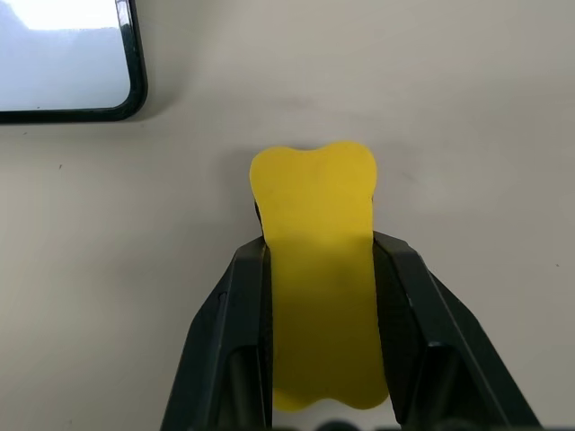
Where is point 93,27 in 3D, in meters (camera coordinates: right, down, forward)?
(-0.054, -0.053, 0.099)

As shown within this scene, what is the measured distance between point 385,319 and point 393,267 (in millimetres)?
13

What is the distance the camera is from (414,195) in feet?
0.40

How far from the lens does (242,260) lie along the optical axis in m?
0.08

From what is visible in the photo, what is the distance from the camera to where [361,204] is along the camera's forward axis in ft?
0.30

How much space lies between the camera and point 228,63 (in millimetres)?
118

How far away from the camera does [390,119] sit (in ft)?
0.40

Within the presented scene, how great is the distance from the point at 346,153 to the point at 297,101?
0.04 m

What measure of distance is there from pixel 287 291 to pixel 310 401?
0.03 metres

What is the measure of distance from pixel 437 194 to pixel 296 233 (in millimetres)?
61

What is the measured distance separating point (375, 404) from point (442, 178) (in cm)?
7.9

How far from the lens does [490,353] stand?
6.1 centimetres

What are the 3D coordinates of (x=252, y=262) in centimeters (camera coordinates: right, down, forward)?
(-0.7, 1.0, 7.6)

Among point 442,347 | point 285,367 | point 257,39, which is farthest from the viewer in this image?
point 257,39

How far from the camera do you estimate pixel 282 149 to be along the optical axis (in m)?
0.10

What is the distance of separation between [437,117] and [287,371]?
9.7cm

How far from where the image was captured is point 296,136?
0.398 ft

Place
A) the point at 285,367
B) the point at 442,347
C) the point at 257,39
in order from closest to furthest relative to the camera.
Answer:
the point at 442,347
the point at 285,367
the point at 257,39

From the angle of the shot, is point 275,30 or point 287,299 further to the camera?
point 275,30

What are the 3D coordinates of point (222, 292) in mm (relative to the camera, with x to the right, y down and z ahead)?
(-12, 15, 70)

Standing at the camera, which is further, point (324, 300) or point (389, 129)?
point (389, 129)

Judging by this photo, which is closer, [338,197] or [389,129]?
[338,197]

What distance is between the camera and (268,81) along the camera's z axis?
0.12 metres
